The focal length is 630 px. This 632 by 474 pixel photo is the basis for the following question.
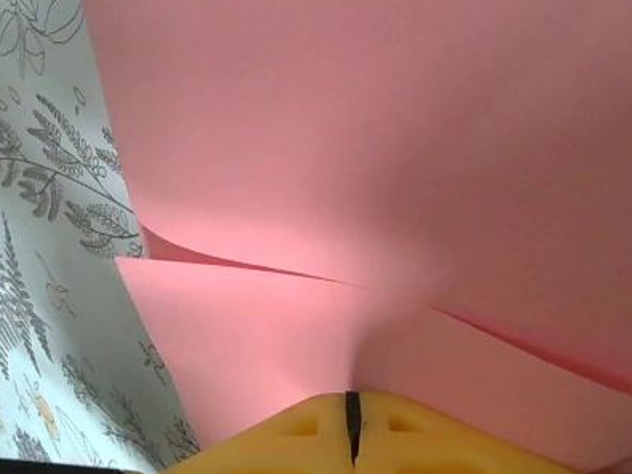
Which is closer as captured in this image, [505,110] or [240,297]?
[505,110]

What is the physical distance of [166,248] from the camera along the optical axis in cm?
12.1

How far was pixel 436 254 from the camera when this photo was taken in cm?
7.6

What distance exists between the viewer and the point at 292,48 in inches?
3.17

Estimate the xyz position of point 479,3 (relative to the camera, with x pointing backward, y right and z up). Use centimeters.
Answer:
(-6.0, 1.6, 2.3)

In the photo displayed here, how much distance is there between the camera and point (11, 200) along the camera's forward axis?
6.95 inches

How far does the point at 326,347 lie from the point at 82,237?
8.0 cm

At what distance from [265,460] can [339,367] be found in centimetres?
2.5

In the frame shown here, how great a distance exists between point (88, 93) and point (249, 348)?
60 millimetres

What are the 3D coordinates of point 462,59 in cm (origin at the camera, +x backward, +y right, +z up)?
(-6.4, 1.5, 1.9)

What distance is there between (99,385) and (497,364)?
5.25 inches

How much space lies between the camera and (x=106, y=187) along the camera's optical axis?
0.132 m

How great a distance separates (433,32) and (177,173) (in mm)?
58

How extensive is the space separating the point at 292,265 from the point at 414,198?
0.027m

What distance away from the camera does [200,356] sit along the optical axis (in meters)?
0.126

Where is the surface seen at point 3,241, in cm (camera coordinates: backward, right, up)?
(-19.5, -9.5, -0.1)

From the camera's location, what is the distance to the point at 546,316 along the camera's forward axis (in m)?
0.068

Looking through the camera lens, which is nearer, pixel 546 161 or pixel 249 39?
pixel 546 161

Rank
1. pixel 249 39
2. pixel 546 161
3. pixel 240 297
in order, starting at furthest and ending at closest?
pixel 240 297, pixel 249 39, pixel 546 161

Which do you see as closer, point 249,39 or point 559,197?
point 559,197

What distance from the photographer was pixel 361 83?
7.4 centimetres

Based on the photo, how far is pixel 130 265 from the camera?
13.5 cm

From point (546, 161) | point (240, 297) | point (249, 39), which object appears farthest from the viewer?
point (240, 297)
